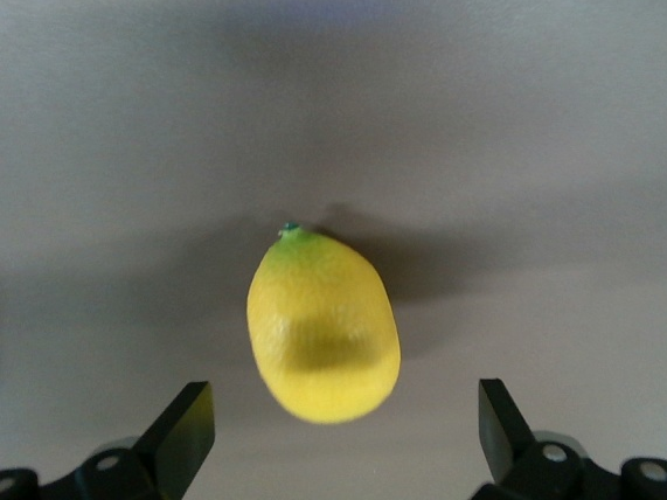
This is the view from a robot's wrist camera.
Query: Figure out the distance from the fingertips to the lemon located at (322, 331). In mm, please.
Result: 24
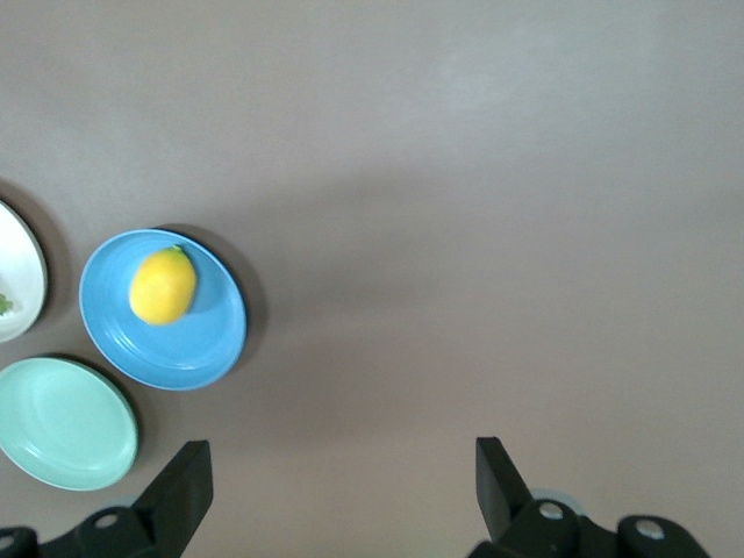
Query: Figure out the distance from the fingertips to the blue plate located at (187, 353). In mm, please.
Result: 446
